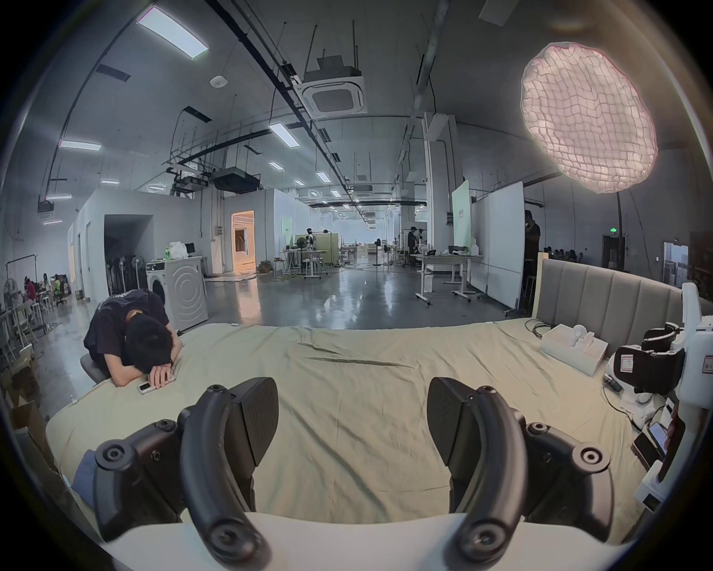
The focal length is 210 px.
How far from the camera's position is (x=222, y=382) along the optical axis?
0.544 m

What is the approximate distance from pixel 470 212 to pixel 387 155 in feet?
15.797

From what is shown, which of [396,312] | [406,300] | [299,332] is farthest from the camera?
[406,300]

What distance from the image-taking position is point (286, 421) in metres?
0.423

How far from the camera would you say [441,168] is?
5.301m

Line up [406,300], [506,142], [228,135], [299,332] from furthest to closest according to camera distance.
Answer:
[506,142] > [228,135] > [406,300] > [299,332]

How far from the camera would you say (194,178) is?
5.054 metres

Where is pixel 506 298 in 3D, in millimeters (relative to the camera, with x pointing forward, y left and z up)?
(2663, -2252, -184)

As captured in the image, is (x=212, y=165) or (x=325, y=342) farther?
(x=212, y=165)

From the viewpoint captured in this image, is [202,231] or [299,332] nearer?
[299,332]

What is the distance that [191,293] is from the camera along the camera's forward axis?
2.076 meters

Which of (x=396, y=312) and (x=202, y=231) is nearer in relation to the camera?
(x=396, y=312)

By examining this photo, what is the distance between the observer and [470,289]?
12.943 feet

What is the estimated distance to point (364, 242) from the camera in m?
7.226

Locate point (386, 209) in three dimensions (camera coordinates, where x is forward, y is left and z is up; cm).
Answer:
(707.6, -106.3, 269.4)

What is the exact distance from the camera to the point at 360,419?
440 mm

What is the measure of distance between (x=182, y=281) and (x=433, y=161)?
21.515ft

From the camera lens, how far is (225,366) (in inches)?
25.06

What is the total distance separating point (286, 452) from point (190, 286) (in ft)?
8.410

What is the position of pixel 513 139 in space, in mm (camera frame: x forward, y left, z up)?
(4837, -5503, 5140)

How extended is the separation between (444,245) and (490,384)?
574.1 centimetres

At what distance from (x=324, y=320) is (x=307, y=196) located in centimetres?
640.9

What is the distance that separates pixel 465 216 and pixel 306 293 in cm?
350.3
